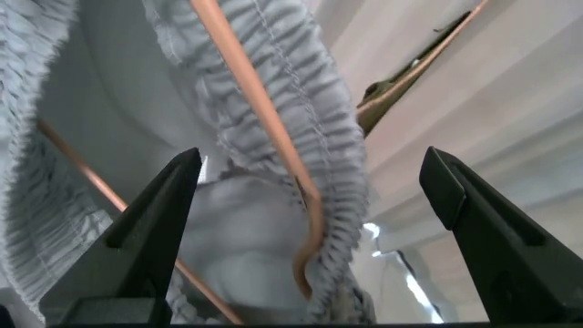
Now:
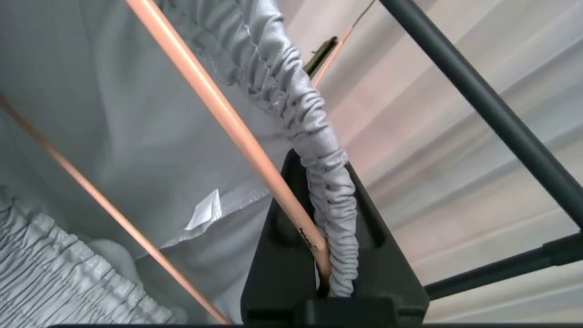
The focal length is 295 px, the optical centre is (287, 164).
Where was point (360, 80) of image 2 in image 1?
[454, 54]
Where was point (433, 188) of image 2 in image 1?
[537, 183]
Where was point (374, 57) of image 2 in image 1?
[476, 26]
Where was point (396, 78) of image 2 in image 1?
[503, 51]
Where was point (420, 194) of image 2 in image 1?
[519, 189]
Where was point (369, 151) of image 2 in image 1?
[457, 136]
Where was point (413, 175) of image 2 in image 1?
[511, 167]
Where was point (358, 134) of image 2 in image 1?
[445, 116]
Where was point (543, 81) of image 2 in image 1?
out of view
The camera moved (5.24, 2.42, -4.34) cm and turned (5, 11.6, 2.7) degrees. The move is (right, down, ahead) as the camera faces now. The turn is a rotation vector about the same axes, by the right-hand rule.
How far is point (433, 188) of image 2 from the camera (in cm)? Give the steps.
Match in image 1: (537, 183)
Lens distortion: too large to triangulate
Estimated depth ≈ 102.5 cm
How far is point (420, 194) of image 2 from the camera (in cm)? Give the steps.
Match in image 1: (519, 189)
Lens distortion: too large to triangulate
Estimated depth ≈ 105.8 cm
